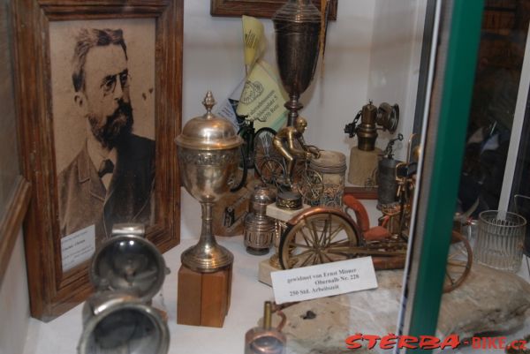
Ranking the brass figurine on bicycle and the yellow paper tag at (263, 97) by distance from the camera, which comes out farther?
The yellow paper tag is the farther one.
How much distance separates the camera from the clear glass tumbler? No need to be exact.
That's 4 feet.
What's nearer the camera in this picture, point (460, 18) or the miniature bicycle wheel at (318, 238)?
The closer one is point (460, 18).
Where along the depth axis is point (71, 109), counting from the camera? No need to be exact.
Close to 4 feet.
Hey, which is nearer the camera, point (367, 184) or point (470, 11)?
That would be point (470, 11).
